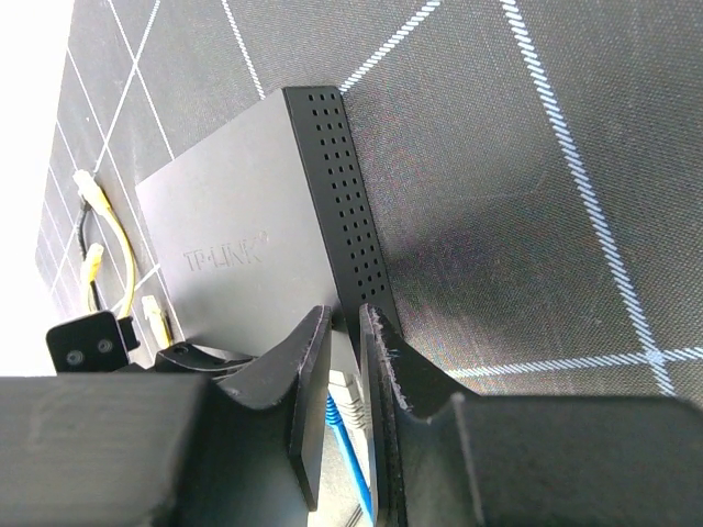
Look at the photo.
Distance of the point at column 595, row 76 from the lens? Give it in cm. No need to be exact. Measured from the camera, the point at column 595, row 76 is 10 centimeters away.
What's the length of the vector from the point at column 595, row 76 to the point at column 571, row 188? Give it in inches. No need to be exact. The estimated distance from the point at column 571, row 188 to the point at column 595, row 76 is 1 inch.
